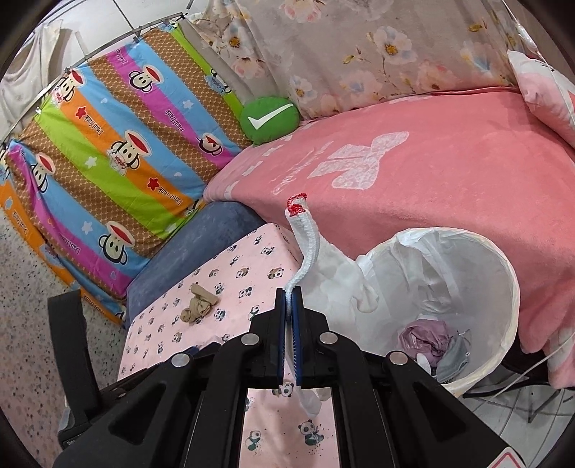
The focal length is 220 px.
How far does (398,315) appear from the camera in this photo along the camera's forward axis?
15.27 inches

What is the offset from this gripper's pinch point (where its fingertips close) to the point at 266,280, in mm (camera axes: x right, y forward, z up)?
(-45, 305, -38)

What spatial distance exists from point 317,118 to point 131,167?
1.02m

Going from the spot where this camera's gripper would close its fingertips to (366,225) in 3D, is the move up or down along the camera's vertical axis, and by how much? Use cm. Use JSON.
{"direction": "up", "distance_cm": 7.0}

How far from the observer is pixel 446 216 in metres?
0.27

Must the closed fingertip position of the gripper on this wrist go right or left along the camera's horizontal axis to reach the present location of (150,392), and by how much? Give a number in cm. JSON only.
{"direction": "left", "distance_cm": 4.5}

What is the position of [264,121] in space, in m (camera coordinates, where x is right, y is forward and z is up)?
(-0.142, 1.144, 0.697)

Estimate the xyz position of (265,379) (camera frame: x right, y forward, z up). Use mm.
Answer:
(-8, 66, -47)

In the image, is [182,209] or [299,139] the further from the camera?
[182,209]

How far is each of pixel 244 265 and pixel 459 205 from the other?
17.91 inches

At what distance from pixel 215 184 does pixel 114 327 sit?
0.92m

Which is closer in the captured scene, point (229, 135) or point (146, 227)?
point (146, 227)

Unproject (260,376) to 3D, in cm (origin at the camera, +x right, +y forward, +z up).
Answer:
(-1.0, 6.6, -4.5)

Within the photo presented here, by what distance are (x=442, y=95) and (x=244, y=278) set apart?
3.018 ft

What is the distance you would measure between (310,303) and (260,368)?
0.212ft

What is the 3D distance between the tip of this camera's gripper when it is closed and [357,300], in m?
0.05

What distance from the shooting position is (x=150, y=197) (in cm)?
94.7

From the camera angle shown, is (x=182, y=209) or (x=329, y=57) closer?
(x=329, y=57)

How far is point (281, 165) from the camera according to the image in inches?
30.25

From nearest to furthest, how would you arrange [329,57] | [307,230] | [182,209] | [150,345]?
[307,230], [150,345], [329,57], [182,209]

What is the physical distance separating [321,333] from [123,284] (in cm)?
121.8

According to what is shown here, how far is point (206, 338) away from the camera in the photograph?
39.6cm

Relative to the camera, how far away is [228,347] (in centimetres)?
7.3

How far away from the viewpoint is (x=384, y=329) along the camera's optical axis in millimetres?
374

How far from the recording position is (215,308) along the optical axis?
453 mm

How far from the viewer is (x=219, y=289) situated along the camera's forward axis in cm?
49.6

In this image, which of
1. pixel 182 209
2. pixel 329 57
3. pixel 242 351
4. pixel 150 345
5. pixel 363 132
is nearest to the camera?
pixel 242 351
